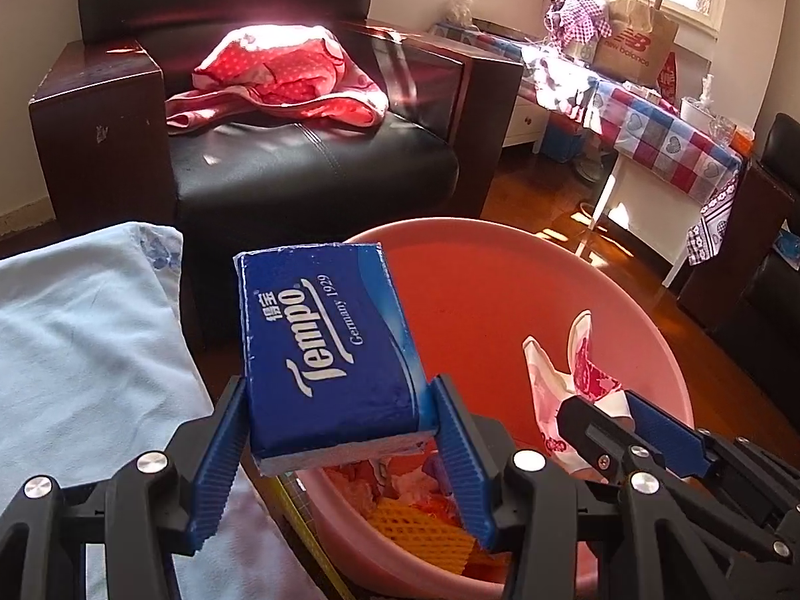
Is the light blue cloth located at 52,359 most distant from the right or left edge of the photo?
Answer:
right
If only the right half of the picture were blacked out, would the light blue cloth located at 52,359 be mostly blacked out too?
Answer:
no
